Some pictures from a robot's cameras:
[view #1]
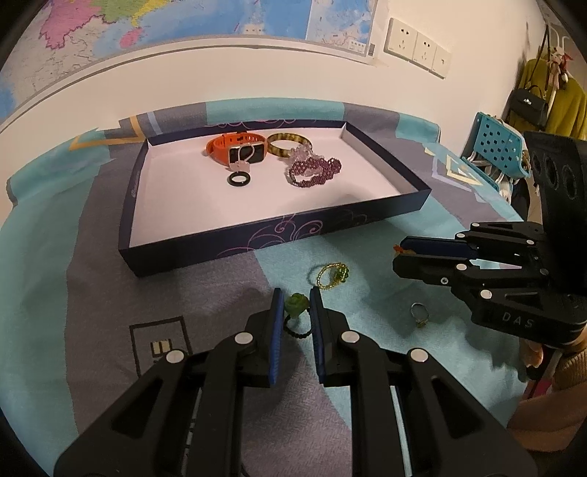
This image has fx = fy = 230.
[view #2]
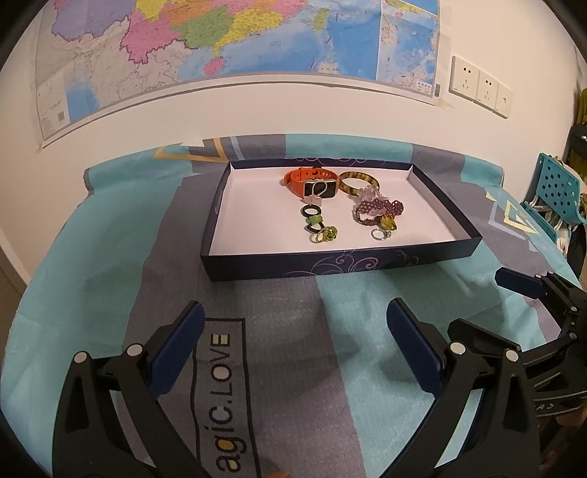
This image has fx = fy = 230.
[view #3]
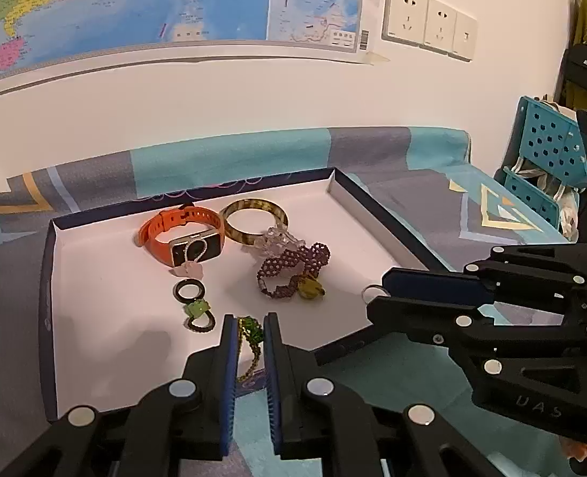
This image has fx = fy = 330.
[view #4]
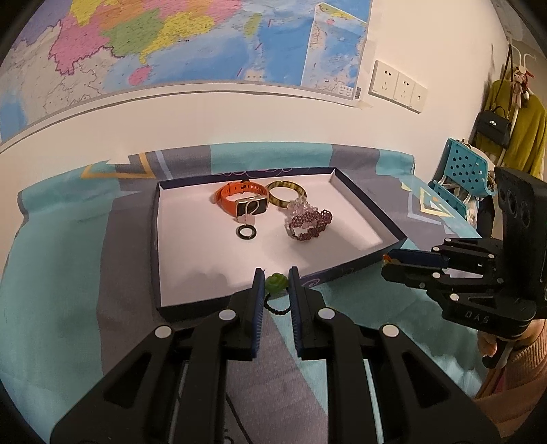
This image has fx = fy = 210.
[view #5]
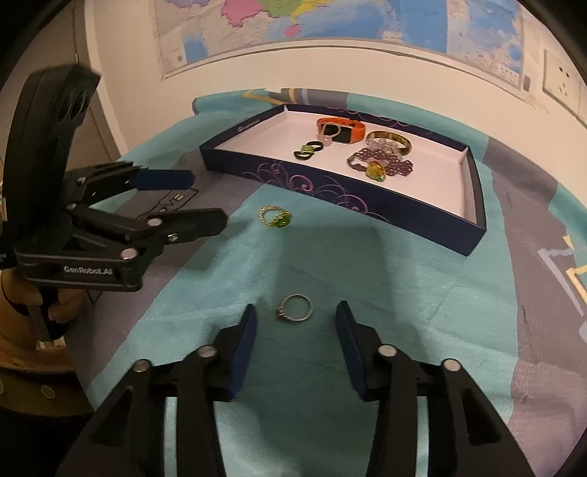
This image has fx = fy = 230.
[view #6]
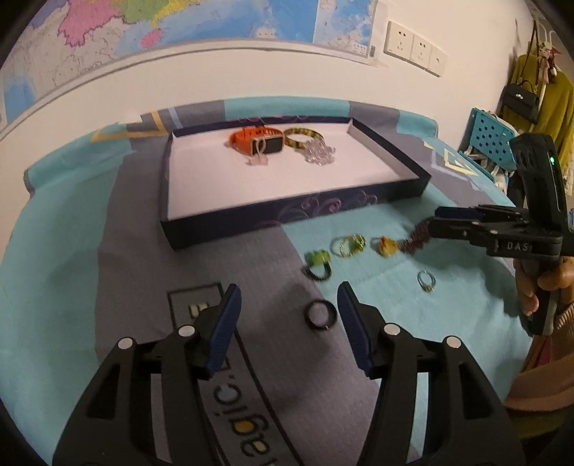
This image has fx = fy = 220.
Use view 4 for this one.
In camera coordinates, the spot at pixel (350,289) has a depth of 212 mm.
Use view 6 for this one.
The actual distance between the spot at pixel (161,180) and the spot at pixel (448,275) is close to 280 mm.
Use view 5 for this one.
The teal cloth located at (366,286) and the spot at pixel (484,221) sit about 108 mm from each other.
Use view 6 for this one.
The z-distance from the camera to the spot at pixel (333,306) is 143 mm.
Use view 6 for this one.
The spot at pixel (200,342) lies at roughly 69 mm from the camera.
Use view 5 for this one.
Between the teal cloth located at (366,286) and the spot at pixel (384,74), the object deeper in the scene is the spot at pixel (384,74).
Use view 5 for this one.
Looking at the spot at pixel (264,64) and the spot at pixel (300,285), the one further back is the spot at pixel (264,64).
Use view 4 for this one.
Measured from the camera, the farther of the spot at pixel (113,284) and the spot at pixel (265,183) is the spot at pixel (265,183).
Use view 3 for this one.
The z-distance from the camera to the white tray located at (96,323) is 197 mm.
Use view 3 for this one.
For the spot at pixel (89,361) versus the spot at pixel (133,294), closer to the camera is the spot at pixel (89,361).
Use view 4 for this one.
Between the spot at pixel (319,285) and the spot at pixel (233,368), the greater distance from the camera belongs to the spot at pixel (319,285).
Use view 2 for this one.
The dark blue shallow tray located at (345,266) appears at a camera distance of 192 mm.
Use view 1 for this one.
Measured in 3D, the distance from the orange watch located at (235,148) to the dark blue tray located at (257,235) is 121 mm.
